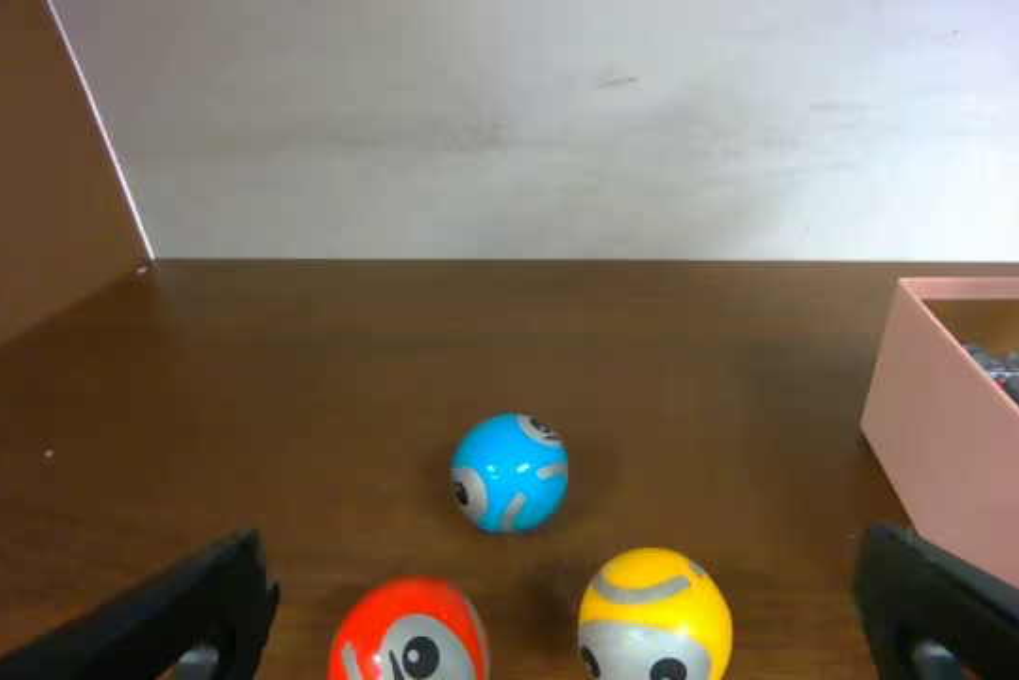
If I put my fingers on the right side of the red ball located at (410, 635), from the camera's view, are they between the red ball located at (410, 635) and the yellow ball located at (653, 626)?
yes
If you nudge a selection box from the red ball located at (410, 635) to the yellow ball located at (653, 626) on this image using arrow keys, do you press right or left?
right
